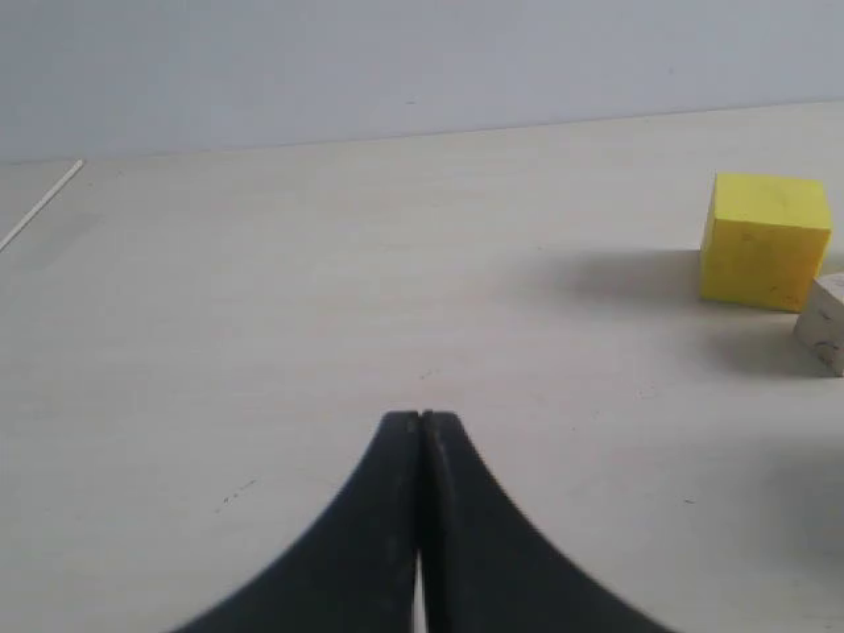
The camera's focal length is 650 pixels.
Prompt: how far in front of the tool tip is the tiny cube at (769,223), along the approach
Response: Estimated 0.256 m.

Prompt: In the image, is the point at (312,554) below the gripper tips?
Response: Yes.

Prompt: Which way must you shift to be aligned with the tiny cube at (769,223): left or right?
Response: Looks like right.

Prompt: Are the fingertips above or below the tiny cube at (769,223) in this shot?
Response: The fingertips appear below the tiny cube at (769,223) in the shot.

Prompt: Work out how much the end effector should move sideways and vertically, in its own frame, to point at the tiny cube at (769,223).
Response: It's 0.195 m right and 0.024 m down in the gripper's frame.

